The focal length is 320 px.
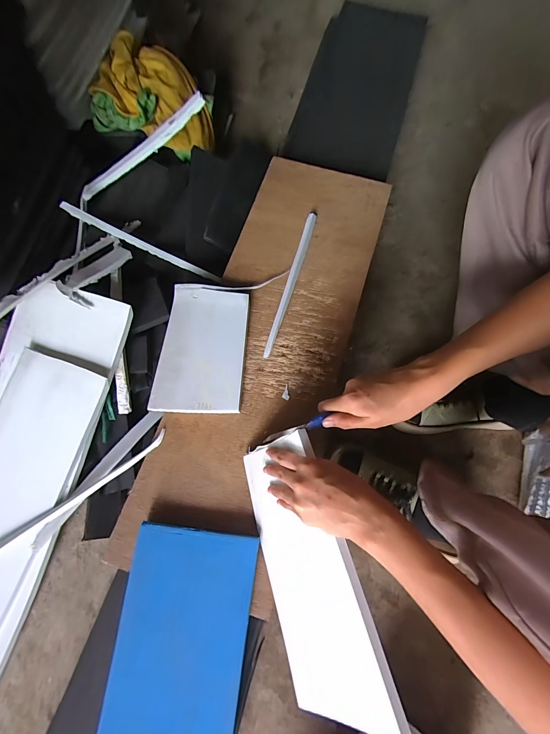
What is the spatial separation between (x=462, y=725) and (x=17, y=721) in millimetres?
594

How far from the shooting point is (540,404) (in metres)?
0.461

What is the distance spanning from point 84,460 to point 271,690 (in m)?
0.418

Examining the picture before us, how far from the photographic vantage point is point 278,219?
0.563 m

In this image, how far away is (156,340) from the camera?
51.4cm

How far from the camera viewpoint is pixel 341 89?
81.1 cm

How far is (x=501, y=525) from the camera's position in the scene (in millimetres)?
231

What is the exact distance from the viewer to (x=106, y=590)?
1.537 ft

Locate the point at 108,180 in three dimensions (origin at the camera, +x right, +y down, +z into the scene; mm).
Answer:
(-276, -308, 533)

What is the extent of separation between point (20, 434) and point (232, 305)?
0.360 meters

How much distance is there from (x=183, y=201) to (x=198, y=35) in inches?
28.17

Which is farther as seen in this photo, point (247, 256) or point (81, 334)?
point (247, 256)

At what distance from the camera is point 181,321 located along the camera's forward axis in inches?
19.27

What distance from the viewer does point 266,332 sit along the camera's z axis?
0.505 m

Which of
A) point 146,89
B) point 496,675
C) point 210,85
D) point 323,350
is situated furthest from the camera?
point 210,85

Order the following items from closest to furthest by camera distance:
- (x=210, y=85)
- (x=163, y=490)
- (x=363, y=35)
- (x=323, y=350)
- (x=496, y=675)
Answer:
(x=496, y=675), (x=163, y=490), (x=323, y=350), (x=210, y=85), (x=363, y=35)

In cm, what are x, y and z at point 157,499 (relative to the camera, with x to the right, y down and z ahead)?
(-15.9, 17.9, 43.5)

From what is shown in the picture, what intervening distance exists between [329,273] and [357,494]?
35.6 centimetres

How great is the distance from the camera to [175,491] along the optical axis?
1.441 ft

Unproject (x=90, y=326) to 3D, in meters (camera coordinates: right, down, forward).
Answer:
(-0.266, -0.058, 0.464)

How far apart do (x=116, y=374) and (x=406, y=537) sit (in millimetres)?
419

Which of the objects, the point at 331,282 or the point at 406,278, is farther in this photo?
the point at 406,278

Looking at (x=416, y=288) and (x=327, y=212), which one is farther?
(x=416, y=288)
